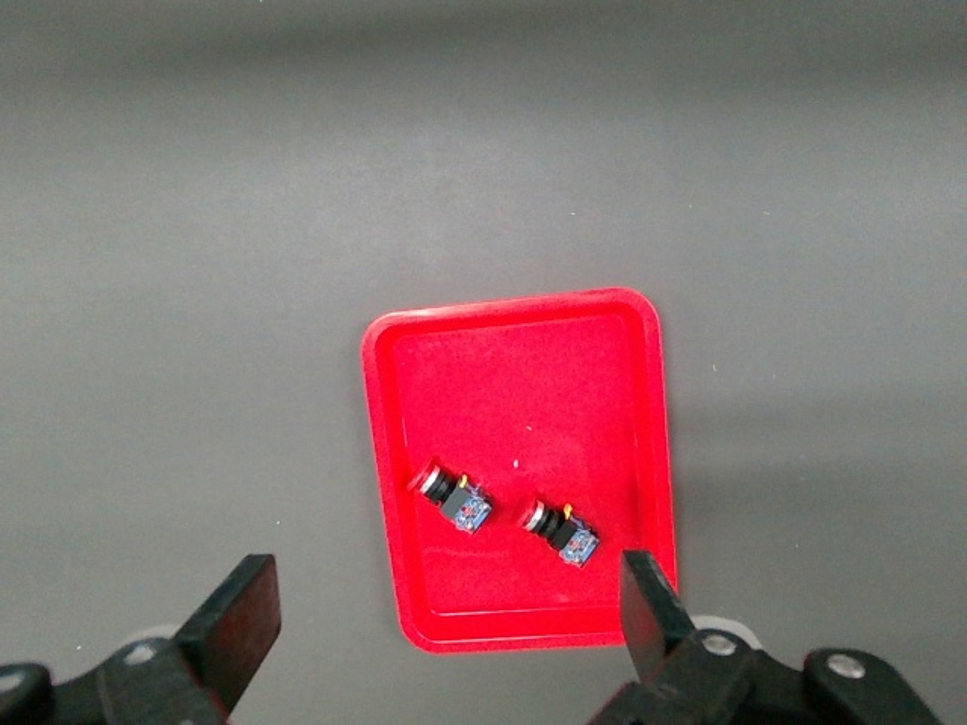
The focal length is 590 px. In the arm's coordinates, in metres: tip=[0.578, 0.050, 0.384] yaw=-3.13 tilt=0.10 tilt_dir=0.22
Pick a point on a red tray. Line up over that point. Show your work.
Red tray: pixel (532, 393)
Spot straight below the gripper: (518, 389)
Gap right in the image ≈ 0.013 m
Gap up in the image ≈ -0.004 m
Image right, in the arm's axes = (cos(yaw), sin(yaw)) = (cos(-3.13), sin(-3.13)) = (-1.000, -0.012)
Image up, in the arm's axes = (-sin(yaw), cos(yaw)) = (0.012, -1.000)
Move = gap right × image right + gap up × image up = 0.013 × (-1.000, -0.012) + (-0.004) × (0.012, -1.000) = (-0.013, 0.004) m
Goal = tip + move = (0.578, 0.050) + (-0.013, 0.004) = (0.565, 0.054) m
Length of the move = √((-0.013)² + 0.004²) = 0.014 m
Lined up already (within 0.02 m)? 0.014 < 0.02, so yes
